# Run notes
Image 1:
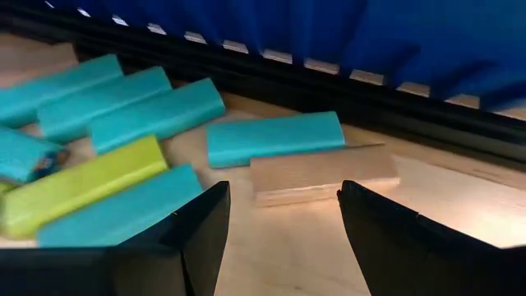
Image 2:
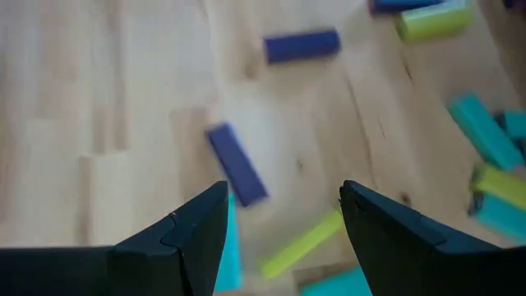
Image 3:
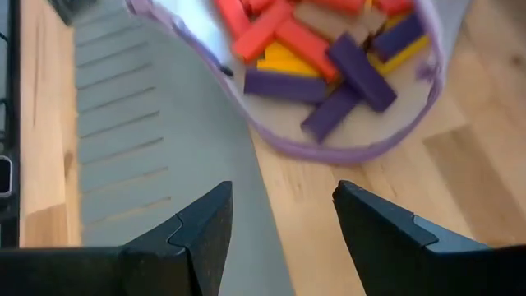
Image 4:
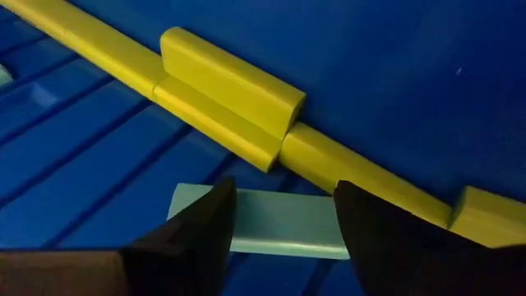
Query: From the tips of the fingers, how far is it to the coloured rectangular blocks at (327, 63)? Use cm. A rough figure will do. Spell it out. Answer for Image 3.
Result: Seventeen centimetres.
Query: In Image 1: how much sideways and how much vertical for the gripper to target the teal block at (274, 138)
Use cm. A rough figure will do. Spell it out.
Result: Zero centimetres to the left and one centimetre up.
